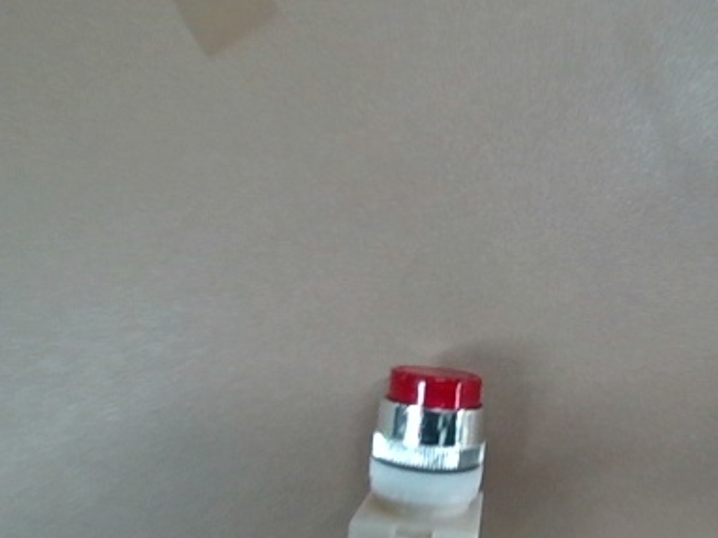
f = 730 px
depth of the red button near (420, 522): 171mm
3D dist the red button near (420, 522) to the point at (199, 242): 94mm
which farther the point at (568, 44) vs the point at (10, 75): the point at (10, 75)
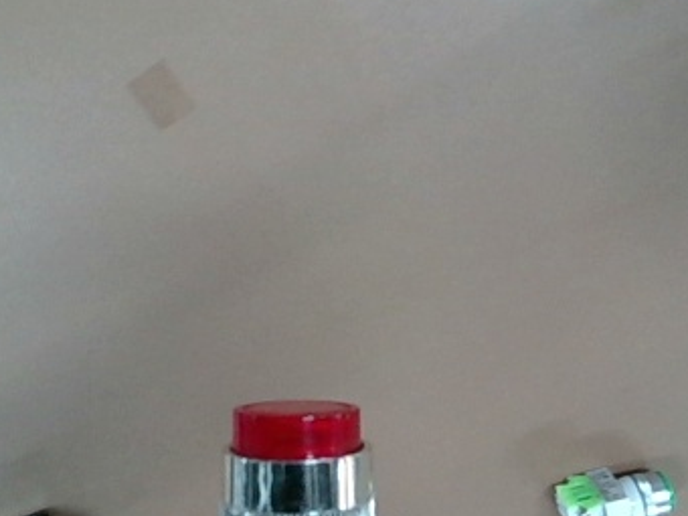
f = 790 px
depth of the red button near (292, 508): 132mm
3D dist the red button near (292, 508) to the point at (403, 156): 305mm
